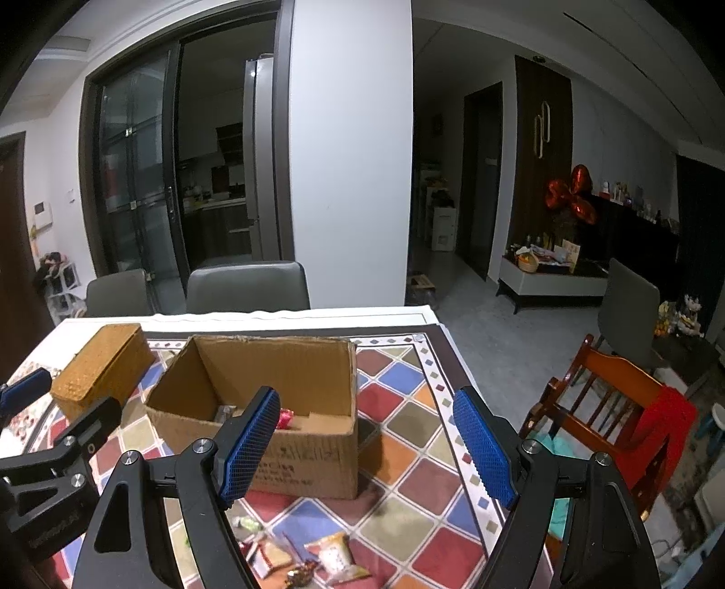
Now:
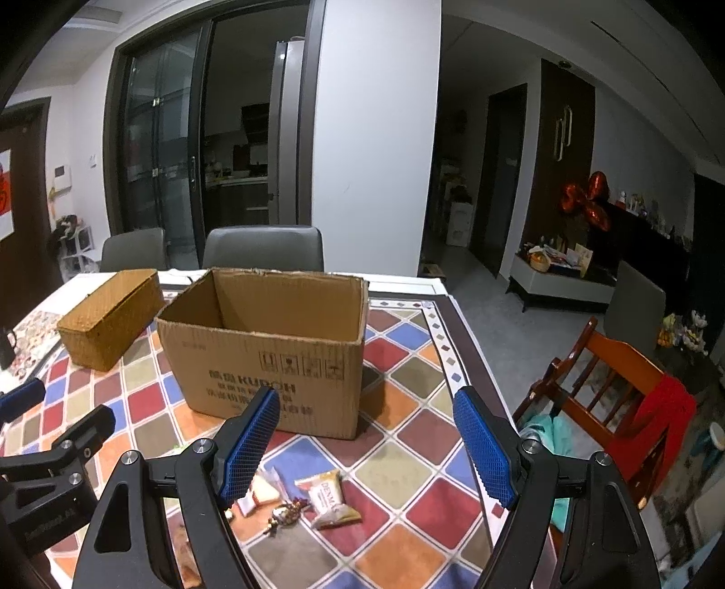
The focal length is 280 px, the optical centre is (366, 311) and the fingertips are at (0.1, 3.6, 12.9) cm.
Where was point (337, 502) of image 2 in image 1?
[346, 564]
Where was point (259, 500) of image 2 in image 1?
[273, 564]
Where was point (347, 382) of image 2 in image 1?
[344, 461]
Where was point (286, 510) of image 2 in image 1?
[299, 572]
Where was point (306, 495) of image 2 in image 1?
[317, 557]
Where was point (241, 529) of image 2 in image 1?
out of view
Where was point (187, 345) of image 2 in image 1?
[179, 432]
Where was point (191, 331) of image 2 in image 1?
[182, 422]
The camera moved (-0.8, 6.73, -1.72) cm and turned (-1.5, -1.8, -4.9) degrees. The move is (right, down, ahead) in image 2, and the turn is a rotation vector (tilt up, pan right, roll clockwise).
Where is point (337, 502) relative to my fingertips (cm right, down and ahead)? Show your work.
Same point in image 1: (346, 564)
Lens distortion: too large to triangulate
Depth ≈ 22.2 cm
Right of the camera ≈ -2.8 cm
Down from the camera ≈ 18.3 cm
Offset = (right, down, depth) - fingertips = (-2.8, 18.3, 22.2) - (0.1, 3.6, 12.9) = (-2.9, 14.7, 9.3) cm
If I closed now, would that point be between the fingertips? no
